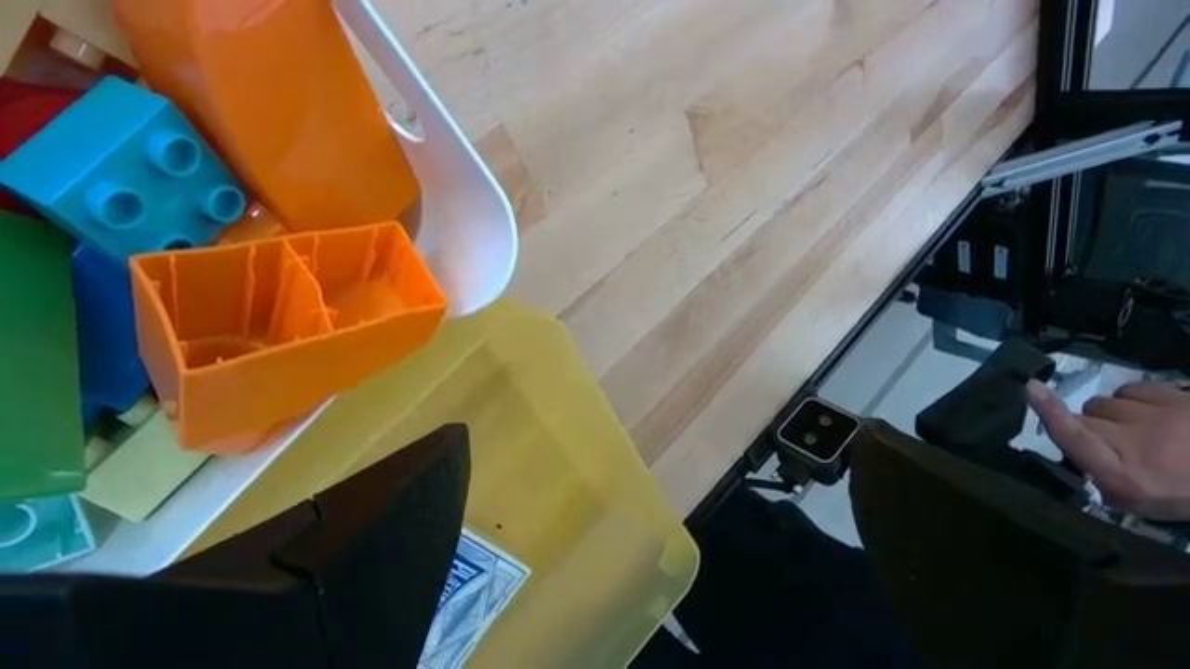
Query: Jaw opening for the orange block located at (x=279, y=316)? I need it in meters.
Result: around 0.044 meters
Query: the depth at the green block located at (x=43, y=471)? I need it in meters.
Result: around 0.127 meters
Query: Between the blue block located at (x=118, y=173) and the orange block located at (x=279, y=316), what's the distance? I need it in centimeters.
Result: around 4.7 centimeters
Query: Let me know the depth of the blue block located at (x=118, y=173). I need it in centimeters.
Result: around 12.3 centimeters
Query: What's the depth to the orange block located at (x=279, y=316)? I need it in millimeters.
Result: around 157 millimeters
